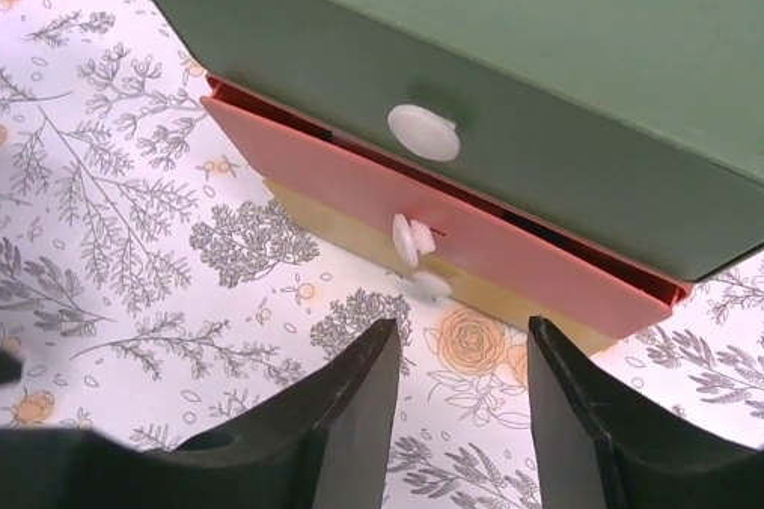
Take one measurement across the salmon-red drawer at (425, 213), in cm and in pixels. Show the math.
Physical size ≈ 18.1 cm
Edges: (214, 119), (662, 318)
Apparent size = √((662 - 214)² + (318 - 119)²) = 490 px
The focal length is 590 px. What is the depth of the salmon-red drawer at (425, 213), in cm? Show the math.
Depth = focal length · physical size / apparent size = 590 · 18.1 / 490 = 21.8 cm
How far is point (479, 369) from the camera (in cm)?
32.9
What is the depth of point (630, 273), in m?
0.208
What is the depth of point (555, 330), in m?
0.135
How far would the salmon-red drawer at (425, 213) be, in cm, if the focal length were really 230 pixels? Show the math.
Depth = focal length · physical size / apparent size = 230 · 18.1 / 490 = 8.5 cm
